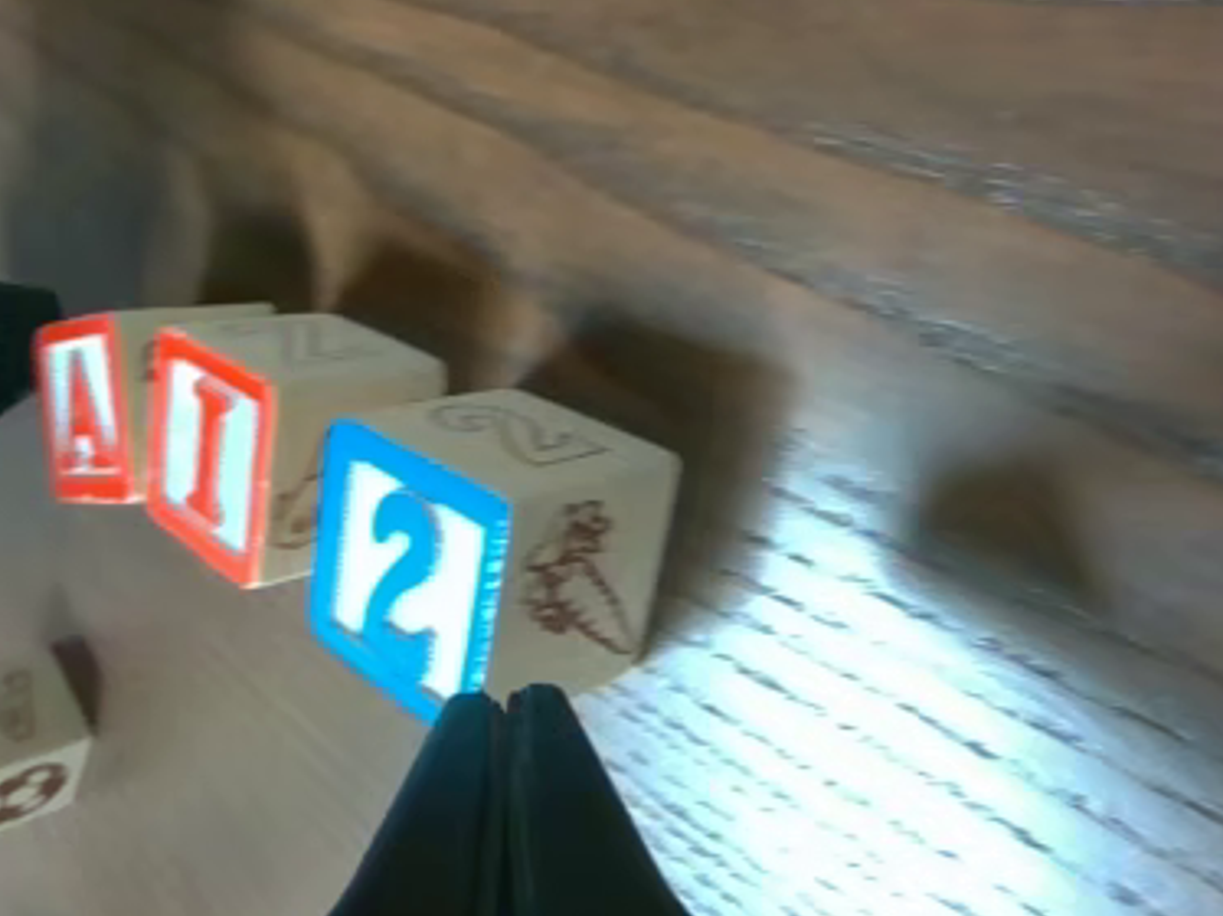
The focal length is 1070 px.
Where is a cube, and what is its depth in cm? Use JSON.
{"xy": [495, 502], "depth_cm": 10.6}
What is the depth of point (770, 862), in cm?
12.3
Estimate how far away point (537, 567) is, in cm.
11.1
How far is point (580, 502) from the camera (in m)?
0.113
